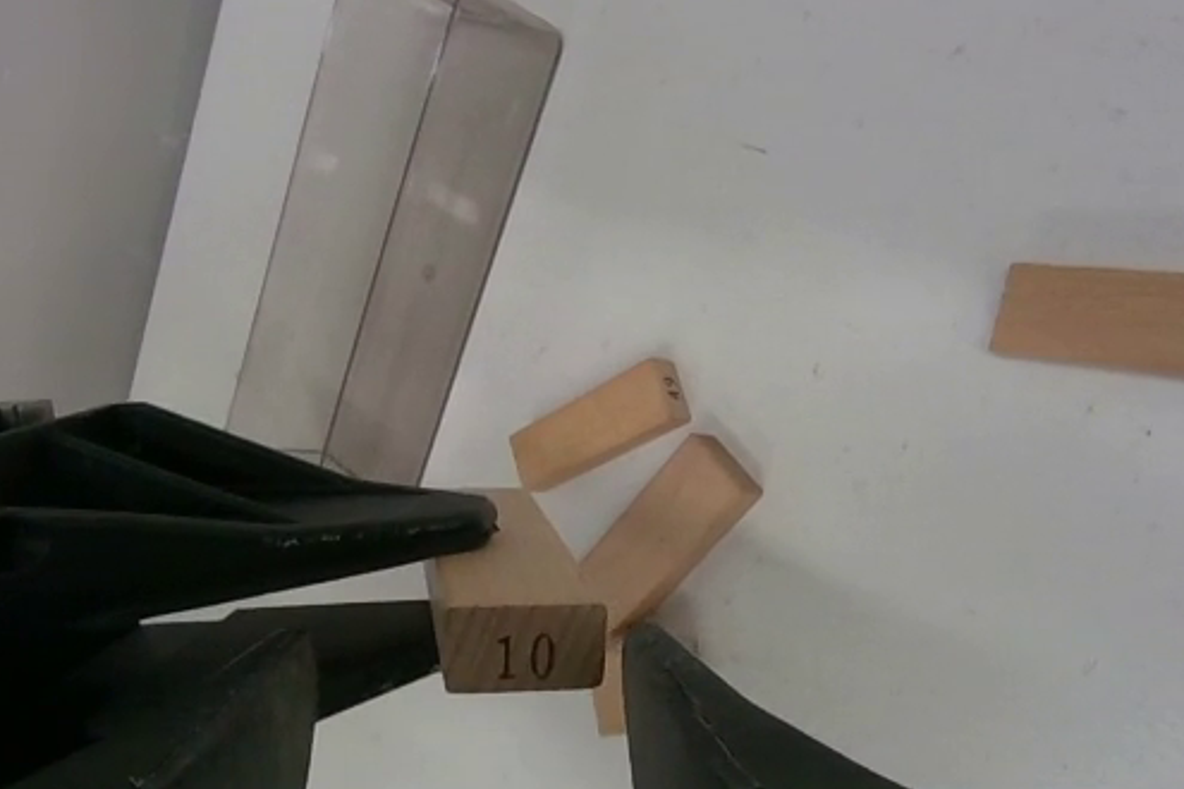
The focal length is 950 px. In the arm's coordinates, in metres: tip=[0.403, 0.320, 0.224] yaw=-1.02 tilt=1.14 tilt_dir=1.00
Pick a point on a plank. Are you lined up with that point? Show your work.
Plank: pixel (1170, 323)
Where the gripper would land, going straight down: (469, 642)
Error right in the image ≈ 0.072 m
Error up in the image ≈ 0.073 m
Image right, in the arm's axes = (cos(yaw), sin(yaw)) = (cos(-1.02), sin(-1.02)) = (0.523, -0.852)
Image up, in the arm's axes = (-sin(yaw), cos(yaw)) = (0.852, 0.523)
Move = error right * image right + error up * image up = 0.072 * (0.523, -0.852) + 0.073 * (0.852, 0.523) = (0.100, -0.023) m
Target = tip + move = (0.403, 0.320) + (0.100, -0.023) = (0.503, 0.297) m
Distance to move = sqrt(0.100^2 + (-0.023)^2) = 0.103 m
Lined up (within 0.02 m)? 0.103 >= 0.02, so no
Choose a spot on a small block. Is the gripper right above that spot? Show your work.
Small block: pixel (644, 405)
Where the gripper would land, going straight down: (469, 642)
Error right in the image ≈ -0.086 m, after correcting for the viewing angle (in raw pixels, the point is right of the landing spot)
Error up in the image ≈ 0.076 m
Image right, in the arm's axes = (cos(yaw), sin(yaw)) = (cos(-1.02), sin(-1.02)) = (0.523, -0.852)
Image up, in the arm's axes = (-sin(yaw), cos(yaw)) = (0.852, 0.523)
Move = error right * image right + error up * image up = -0.086 * (0.523, -0.852) + 0.076 * (0.852, 0.523) = (0.020, 0.113) m
Target = tip + move = (0.403, 0.320) + (0.020, 0.113) = (0.423, 0.433) m
Distance to move = sqrt(0.020^2 + 0.113^2) = 0.115 m
Lined up (within 0.02 m)? 0.115 >= 0.02, so no
